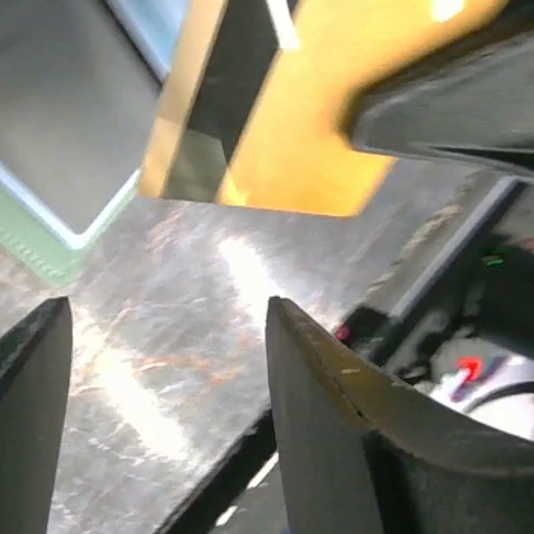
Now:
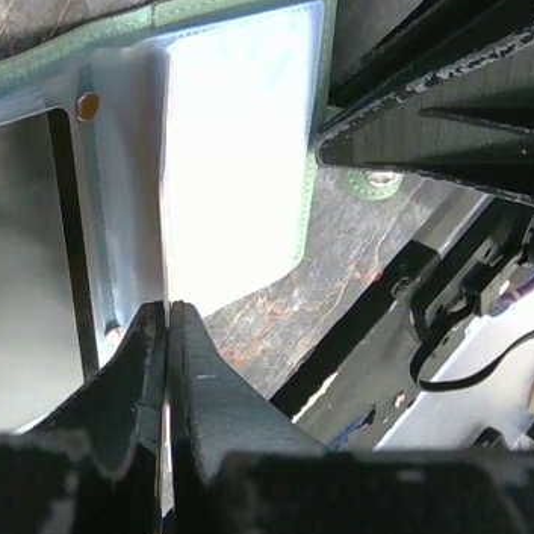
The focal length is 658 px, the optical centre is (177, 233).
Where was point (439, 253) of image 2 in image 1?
[393, 317]
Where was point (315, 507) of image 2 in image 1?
on the gripper
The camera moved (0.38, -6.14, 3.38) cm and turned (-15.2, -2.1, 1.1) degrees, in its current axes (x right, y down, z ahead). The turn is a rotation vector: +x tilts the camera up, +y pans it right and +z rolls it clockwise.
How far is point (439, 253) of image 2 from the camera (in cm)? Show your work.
In image 1: (393, 317)
Lens distortion: small
Without the rotation = (393, 317) rotated by (15.2, 2.1, -1.1) degrees = (421, 137)
Disparity in y = 137 - 253 = -116 px
Pixels from centre = 137 - 233 = -96 px
Depth = (focal length * move down - pixels from centre * move ahead) / disparity = (658 * (-6.14) - (-96) * 3.38) / (-116) = (-4040.12 - (-324.48)) / (-116) = -3715.64 / (-116) = 32.0 cm
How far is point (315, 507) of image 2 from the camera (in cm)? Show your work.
In image 1: it moves with the camera, so can't triangulate
Estimated depth: about 3.1 cm
